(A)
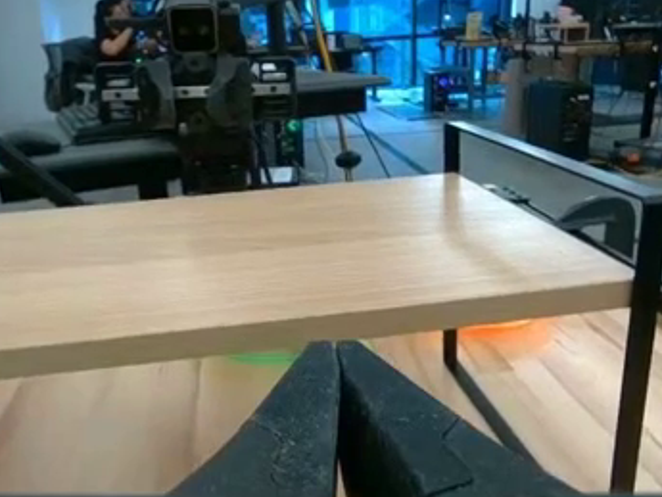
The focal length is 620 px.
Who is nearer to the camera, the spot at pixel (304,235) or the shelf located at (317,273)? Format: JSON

{"answer": "shelf located at (317,273)"}

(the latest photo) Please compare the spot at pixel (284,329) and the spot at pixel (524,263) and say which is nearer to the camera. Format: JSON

{"answer": "spot at pixel (284,329)"}

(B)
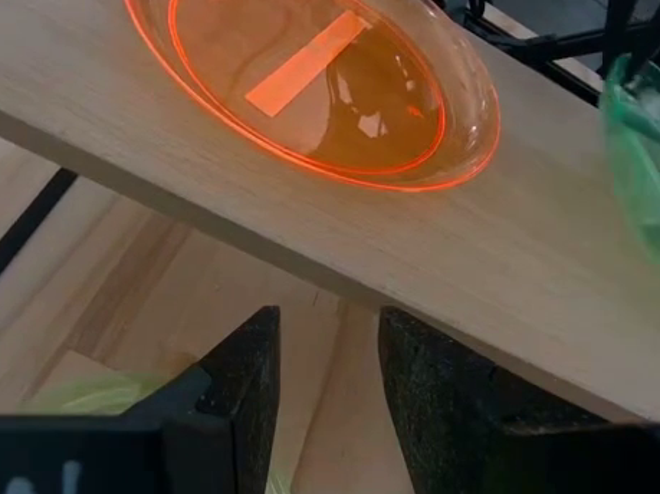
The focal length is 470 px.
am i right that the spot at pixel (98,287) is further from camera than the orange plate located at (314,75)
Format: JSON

{"answer": true}

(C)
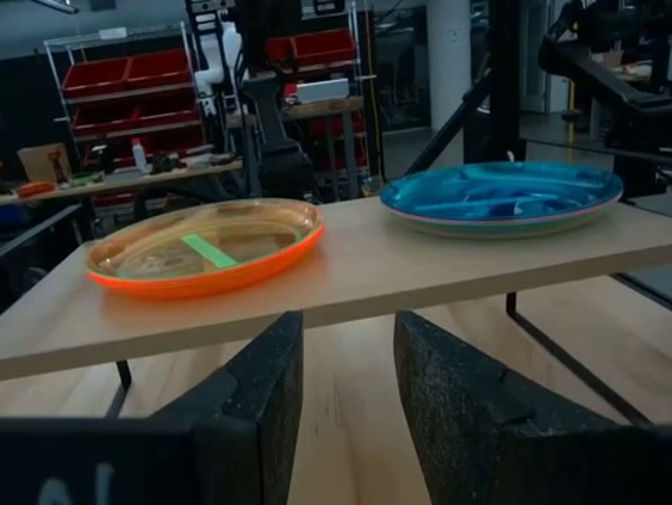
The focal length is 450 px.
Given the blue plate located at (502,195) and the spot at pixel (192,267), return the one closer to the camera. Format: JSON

{"answer": "spot at pixel (192,267)"}

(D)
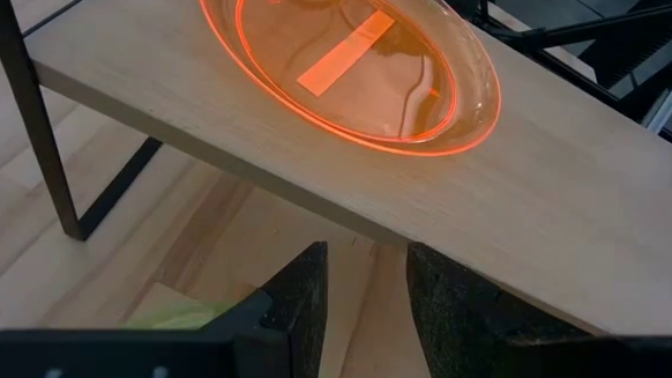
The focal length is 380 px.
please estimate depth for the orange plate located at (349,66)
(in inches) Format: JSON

{"answer_in": 7.0}

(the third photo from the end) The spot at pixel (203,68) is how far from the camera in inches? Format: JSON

{"answer_in": 6.0}

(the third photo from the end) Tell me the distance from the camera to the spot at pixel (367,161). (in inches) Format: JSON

{"answer_in": 6.6}

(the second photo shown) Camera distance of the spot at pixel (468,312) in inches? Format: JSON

{"answer_in": 6.1}

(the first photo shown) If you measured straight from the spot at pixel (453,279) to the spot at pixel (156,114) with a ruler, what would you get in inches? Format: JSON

{"answer_in": 15.4}

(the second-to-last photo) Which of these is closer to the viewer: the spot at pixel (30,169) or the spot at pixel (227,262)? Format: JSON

{"answer": "spot at pixel (227,262)"}

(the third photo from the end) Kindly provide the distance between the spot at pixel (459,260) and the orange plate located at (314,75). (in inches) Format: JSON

{"answer_in": 3.5}

